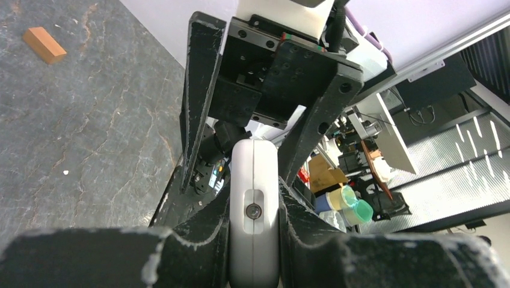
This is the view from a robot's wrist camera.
the small orange-brown block - width ... 0.034 m
distance camera to the small orange-brown block ... 0.402 m
